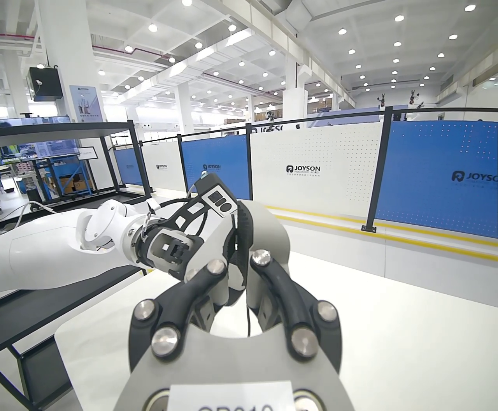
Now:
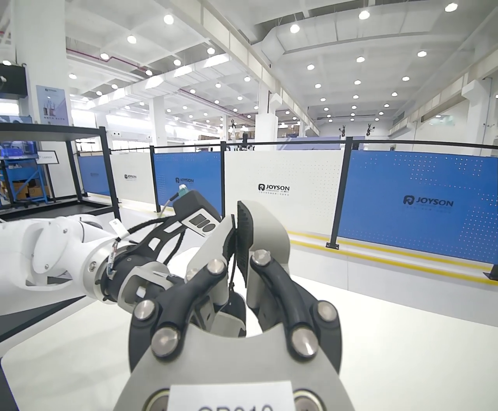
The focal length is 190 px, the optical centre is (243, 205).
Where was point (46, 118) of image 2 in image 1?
[82, 116]
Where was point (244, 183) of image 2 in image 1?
[272, 166]
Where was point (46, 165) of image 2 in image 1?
[87, 160]
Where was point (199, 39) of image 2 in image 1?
[219, 17]
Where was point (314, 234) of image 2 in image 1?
[348, 217]
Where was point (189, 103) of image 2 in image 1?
[213, 87]
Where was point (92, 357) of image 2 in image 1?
hidden
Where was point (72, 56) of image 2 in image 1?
[98, 53]
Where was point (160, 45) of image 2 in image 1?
[181, 30]
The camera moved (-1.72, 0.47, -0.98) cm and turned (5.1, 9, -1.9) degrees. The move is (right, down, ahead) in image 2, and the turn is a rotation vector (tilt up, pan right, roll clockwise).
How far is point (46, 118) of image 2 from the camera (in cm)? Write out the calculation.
In image 1: (82, 116)
Lens distortion: too large to triangulate
Estimated depth ≈ 213.5 cm
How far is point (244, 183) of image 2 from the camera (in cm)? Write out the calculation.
In image 1: (272, 166)
Lens distortion: small
Corrected for the turn = (272, 166) rotated by (-5.1, -9, 1.9) degrees = (243, 184)
Shift in x = 243 − 244 = -1 px, too small to triangulate
Estimated depth ≈ 216.9 cm
